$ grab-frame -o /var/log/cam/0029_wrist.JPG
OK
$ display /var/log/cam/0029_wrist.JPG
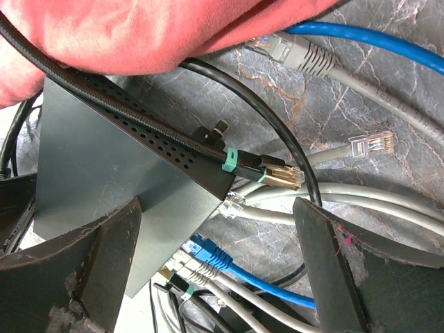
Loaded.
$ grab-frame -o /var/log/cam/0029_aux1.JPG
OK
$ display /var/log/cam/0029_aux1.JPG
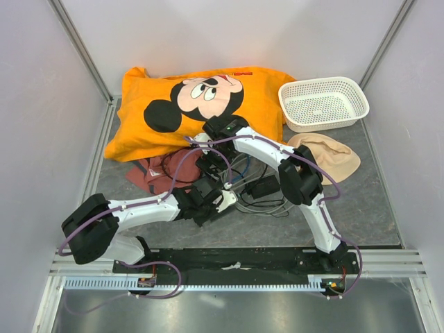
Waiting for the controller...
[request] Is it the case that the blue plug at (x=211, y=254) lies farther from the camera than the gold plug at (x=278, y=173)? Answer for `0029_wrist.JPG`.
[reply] yes
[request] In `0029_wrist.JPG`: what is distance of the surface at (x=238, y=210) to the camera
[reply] The camera is 0.167 m from the surface at (x=238, y=210).
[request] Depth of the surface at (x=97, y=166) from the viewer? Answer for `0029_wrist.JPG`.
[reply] The surface at (x=97, y=166) sits about 0.149 m away.
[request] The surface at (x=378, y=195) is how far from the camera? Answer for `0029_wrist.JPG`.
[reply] Approximately 0.168 m.
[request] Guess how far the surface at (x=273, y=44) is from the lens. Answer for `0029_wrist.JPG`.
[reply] 0.136 m or so.
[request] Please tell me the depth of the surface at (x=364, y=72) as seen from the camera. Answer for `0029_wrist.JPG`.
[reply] Somewhere near 0.138 m.
